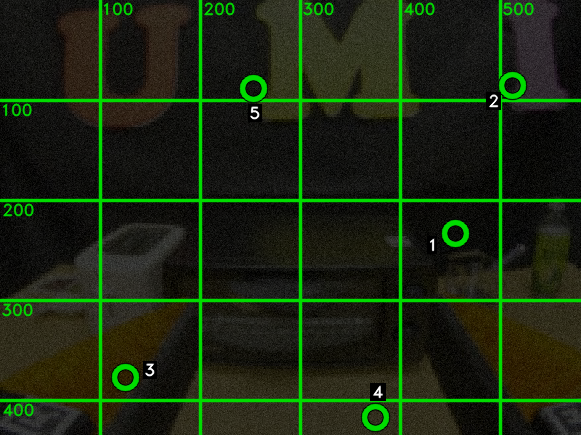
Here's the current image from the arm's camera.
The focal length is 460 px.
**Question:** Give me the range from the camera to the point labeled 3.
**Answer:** About 10.6 cm from the camera.

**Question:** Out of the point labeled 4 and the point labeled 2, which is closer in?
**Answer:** The point labeled 4 is nearer the lens.

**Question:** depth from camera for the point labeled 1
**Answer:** It's roughly 99.8 cm from the lens.

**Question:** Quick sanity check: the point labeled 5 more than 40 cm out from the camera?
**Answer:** Yes.

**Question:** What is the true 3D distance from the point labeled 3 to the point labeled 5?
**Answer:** 91.3 cm or so.

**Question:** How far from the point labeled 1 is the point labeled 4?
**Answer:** I get 61.6 cm.

